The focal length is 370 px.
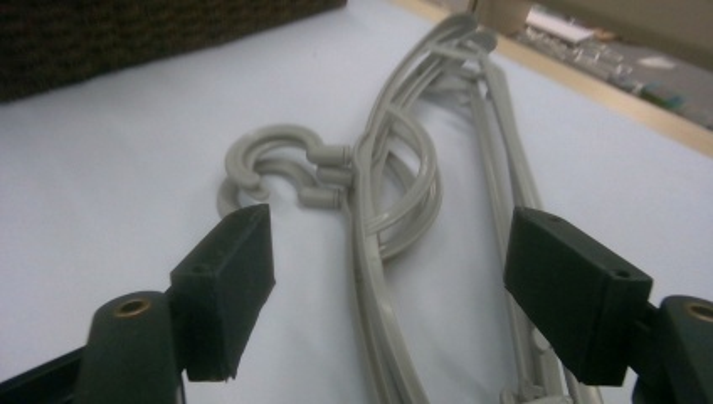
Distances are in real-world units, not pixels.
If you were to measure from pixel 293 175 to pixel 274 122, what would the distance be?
7.0 centimetres

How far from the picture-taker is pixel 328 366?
183 mm

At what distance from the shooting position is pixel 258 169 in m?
0.264

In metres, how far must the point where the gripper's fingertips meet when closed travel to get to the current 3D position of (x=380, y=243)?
0.114

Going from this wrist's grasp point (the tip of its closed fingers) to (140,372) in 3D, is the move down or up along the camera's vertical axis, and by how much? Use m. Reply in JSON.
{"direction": "down", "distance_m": 0.017}

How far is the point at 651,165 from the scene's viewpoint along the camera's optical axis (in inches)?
12.16

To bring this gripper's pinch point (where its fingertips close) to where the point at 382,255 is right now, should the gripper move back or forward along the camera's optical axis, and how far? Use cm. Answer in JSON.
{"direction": "forward", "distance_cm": 10.5}

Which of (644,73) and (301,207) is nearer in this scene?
(301,207)

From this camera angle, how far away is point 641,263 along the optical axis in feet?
0.788

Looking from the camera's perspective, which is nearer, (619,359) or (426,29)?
(619,359)

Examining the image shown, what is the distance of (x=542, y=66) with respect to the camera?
44.0 cm

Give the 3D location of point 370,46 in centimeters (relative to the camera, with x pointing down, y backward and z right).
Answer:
(-17.3, -40.6, 1.7)

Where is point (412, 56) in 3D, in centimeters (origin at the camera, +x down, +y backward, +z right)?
(-12.4, -31.2, 4.9)

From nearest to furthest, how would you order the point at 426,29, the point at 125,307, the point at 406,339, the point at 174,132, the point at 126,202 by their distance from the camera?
the point at 125,307 < the point at 406,339 < the point at 126,202 < the point at 174,132 < the point at 426,29

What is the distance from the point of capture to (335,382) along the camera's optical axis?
17.8 cm

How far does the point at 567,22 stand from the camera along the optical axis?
2.134 meters

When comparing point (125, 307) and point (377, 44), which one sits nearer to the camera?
point (125, 307)

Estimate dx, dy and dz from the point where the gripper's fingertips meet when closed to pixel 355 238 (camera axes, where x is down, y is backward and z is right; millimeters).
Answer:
(16, -111, -9)

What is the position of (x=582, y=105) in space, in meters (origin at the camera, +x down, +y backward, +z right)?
(-0.097, -0.364, 0.227)

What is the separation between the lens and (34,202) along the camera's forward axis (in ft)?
0.763

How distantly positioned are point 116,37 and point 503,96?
336mm

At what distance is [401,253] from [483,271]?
2.05 inches

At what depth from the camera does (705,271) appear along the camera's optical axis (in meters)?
0.240

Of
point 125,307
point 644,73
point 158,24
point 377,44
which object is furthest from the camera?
point 644,73

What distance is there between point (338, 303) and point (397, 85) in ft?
0.614

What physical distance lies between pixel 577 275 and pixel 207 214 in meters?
0.216

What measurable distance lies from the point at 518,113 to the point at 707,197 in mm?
158
